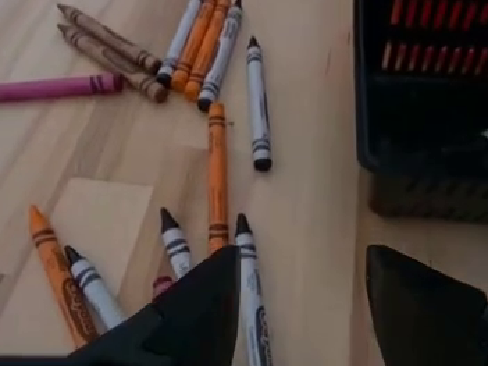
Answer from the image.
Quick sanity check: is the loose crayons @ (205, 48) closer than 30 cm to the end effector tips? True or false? True
